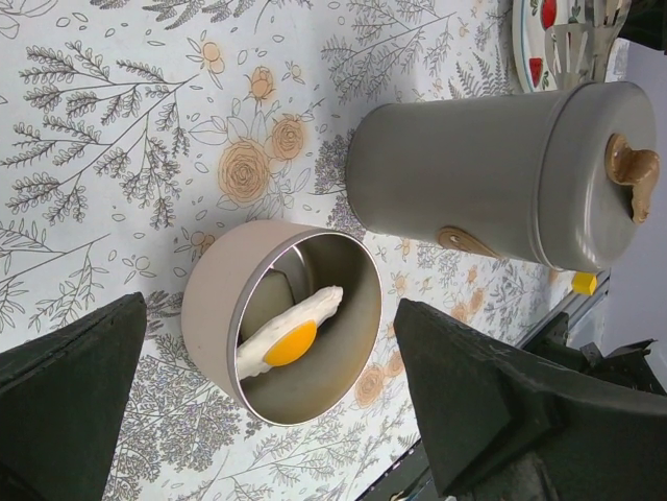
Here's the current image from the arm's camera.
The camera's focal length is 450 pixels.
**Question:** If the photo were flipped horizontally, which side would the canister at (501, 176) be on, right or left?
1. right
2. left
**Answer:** 2. left

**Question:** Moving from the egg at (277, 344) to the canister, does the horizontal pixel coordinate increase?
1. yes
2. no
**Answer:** 1. yes

